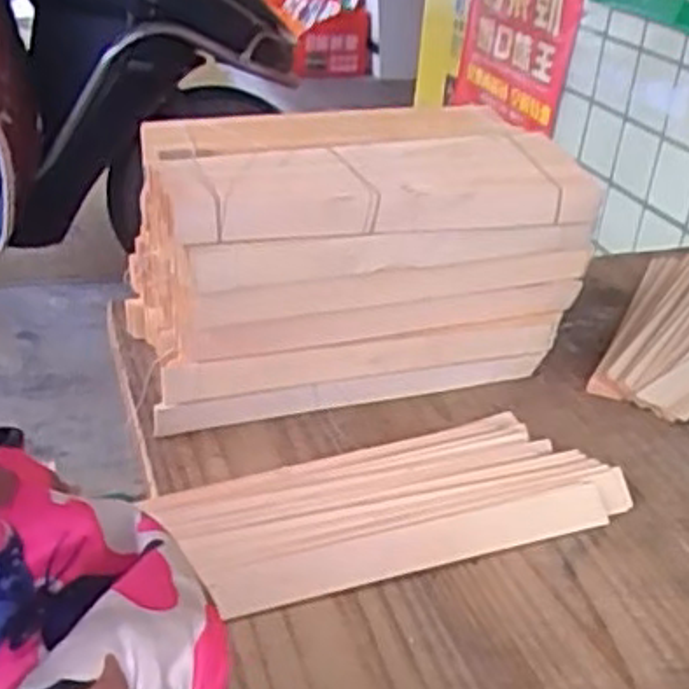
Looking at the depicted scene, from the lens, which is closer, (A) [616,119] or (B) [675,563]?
(B) [675,563]

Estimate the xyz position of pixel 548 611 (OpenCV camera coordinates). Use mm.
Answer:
(95, 124, 450)

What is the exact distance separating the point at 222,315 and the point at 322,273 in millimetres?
61

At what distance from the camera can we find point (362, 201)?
54.6cm

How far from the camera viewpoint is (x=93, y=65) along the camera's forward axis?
1495 millimetres

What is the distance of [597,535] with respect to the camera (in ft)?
1.646

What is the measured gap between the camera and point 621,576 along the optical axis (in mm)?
476

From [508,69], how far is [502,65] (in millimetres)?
13

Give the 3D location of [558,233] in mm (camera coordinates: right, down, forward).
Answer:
(130, -67, 595)

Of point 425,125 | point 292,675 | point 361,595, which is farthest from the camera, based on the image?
point 425,125

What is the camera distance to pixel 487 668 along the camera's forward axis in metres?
0.417

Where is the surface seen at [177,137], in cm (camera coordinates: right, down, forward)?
(-10.4, -12.9, 62.3)

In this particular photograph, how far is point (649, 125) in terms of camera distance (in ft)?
4.644

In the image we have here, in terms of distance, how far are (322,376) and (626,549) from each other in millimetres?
204

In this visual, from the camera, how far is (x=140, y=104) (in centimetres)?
159.7

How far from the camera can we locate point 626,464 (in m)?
0.554

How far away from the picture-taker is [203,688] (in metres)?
0.267

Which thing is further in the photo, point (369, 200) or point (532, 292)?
point (532, 292)

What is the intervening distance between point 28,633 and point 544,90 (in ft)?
5.198

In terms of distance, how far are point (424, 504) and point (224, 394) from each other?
13.8 centimetres

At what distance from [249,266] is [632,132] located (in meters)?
1.074

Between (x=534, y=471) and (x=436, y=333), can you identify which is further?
(x=436, y=333)

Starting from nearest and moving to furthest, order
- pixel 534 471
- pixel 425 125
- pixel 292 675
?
pixel 292 675
pixel 534 471
pixel 425 125
